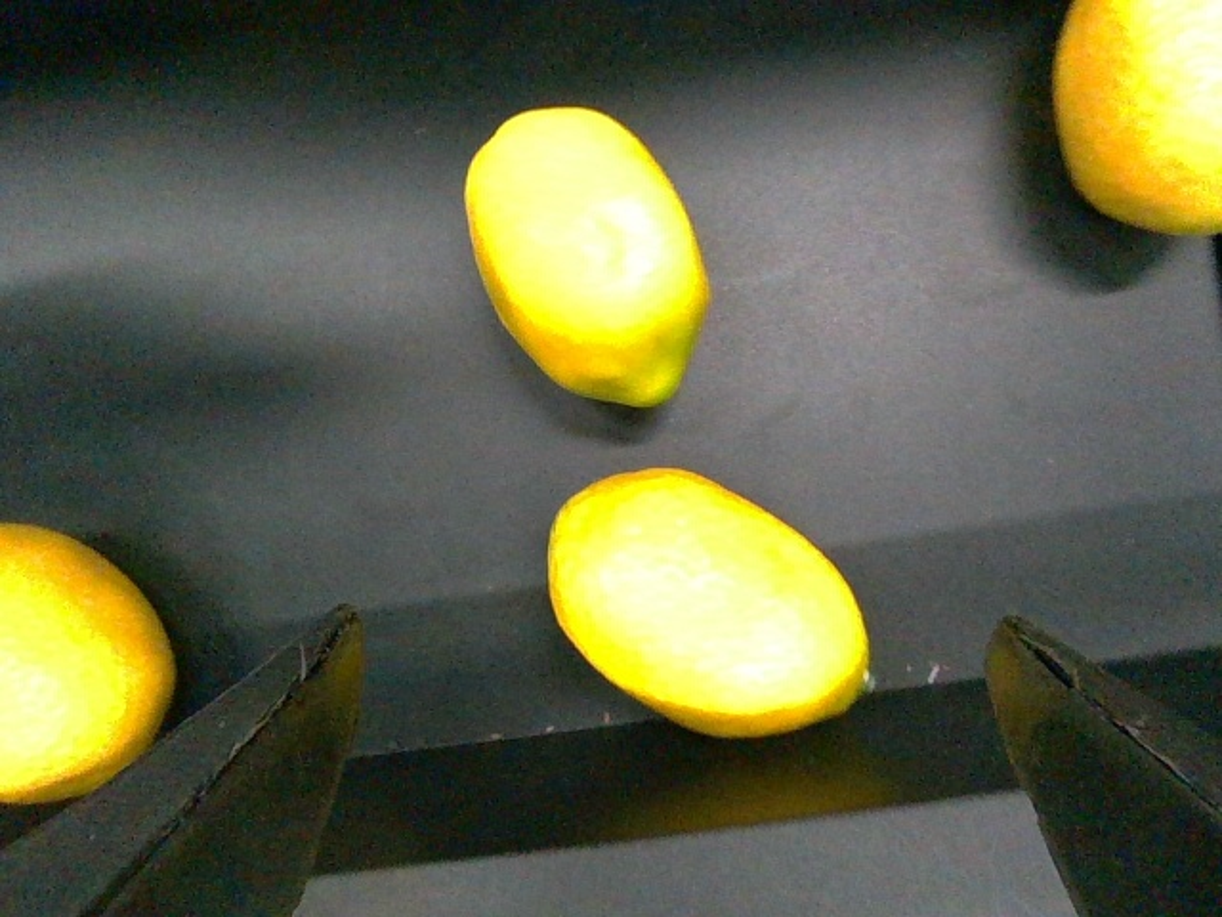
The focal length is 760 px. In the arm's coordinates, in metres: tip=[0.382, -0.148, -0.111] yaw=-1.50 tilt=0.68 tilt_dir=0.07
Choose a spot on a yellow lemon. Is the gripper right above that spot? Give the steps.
Yellow lemon: at (707, 602)
Where the gripper would land: (643, 616)
Gap right in the image ≈ 0.014 m
Gap up in the image ≈ 0.003 m
Image right, in the arm's axes = (cos(yaw), sin(yaw)) = (cos(-1.50), sin(-1.50)) = (0.071, -0.997)
Image up, in the arm's axes = (-sin(yaw), cos(yaw)) = (0.997, 0.071)
Move = gap right · image right + gap up · image up = 0.014 · (0.071, -0.997) + 0.003 · (0.997, 0.071) = (0.004, -0.014) m
Goal = tip + move = (0.382, -0.148) + (0.004, -0.014) = (0.386, -0.162) m
Length of the move = √(0.004² + (-0.014)²) = 0.015 m
Lined up (within 0.02 m)? 0.015 < 0.02, so yes
